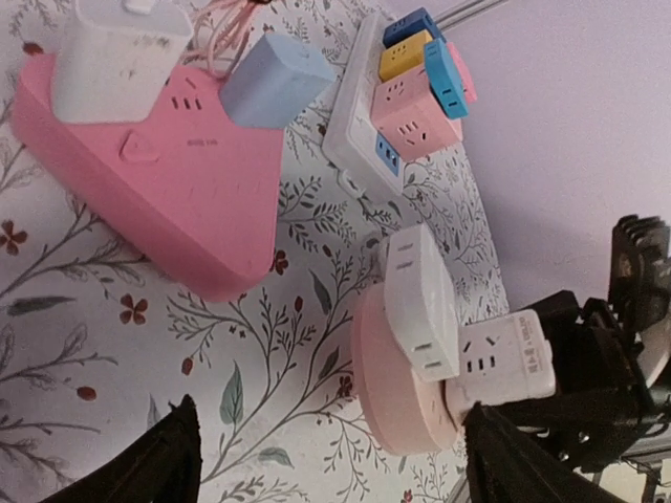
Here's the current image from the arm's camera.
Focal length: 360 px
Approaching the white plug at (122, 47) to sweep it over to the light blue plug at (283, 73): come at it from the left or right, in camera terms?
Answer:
Left
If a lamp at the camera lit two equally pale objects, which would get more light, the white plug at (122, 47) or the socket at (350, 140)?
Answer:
The white plug
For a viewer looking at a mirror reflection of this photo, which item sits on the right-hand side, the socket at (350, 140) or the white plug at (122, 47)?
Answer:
The white plug
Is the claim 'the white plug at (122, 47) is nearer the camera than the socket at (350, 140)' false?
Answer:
No
